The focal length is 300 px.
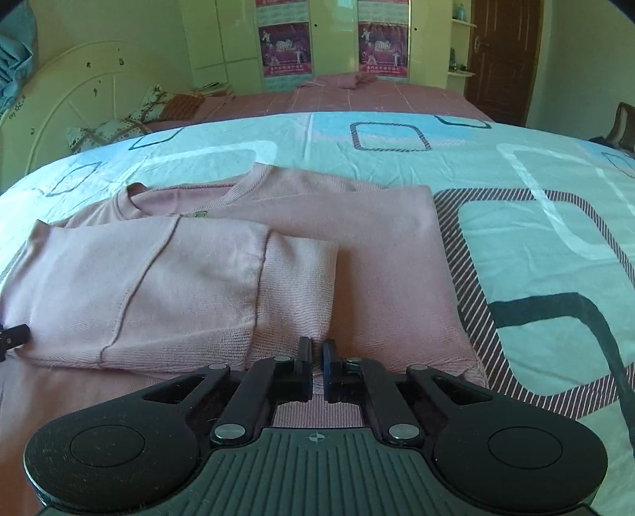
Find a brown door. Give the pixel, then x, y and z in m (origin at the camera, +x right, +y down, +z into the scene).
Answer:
(504,60), at (1.876, -2.150, 1.919)

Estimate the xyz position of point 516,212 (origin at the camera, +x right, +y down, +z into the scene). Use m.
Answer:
(0.211, -0.066, 0.259)

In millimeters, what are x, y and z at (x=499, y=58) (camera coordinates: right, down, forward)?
(1815, -2157, 1916)

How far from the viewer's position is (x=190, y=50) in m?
1.749

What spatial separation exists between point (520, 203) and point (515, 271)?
0.113 meters

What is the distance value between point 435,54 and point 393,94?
3.366ft

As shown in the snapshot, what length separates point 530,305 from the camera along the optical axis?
0.615ft

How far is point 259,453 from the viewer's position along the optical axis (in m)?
0.051

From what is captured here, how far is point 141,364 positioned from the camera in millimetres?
158

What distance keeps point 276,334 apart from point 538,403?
6.83 inches

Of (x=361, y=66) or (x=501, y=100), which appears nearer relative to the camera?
(x=361, y=66)

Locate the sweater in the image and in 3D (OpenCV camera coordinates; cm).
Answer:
(198, 278), at (-8.4, 0.3, 19.9)

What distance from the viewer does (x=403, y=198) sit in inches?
10.19

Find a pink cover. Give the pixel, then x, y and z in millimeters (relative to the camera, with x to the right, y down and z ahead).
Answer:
(376, 94), at (311, -942, 1320)

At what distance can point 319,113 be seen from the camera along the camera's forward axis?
1.505 ft

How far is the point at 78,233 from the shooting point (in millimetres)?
268

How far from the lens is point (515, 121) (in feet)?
7.894

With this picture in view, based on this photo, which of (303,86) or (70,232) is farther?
(303,86)

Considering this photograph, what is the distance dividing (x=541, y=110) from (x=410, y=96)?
2214 mm

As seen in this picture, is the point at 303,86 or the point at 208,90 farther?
the point at 208,90
